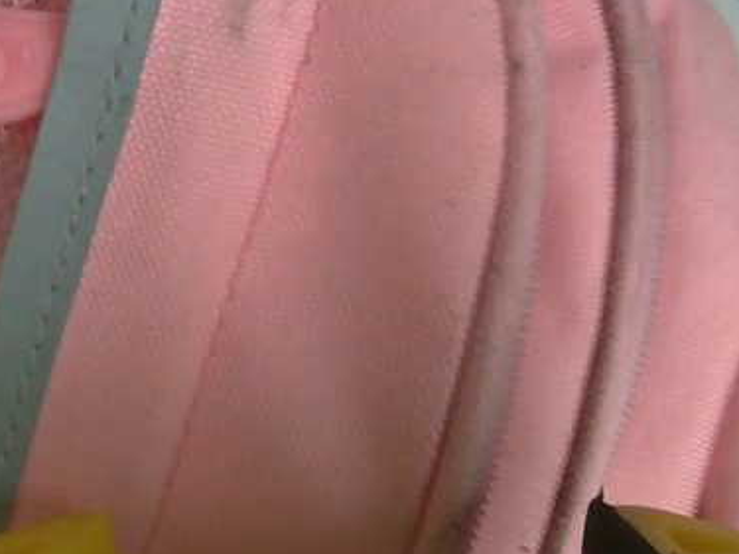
The camera sees the backpack at [355, 184] at a depth of 9.4 cm.
From where the picture was taken, the spot at pixel [458, 176] is about 9.3 cm away.
The photo places the spot at pixel [637, 44] at a depth of 10.7 cm.
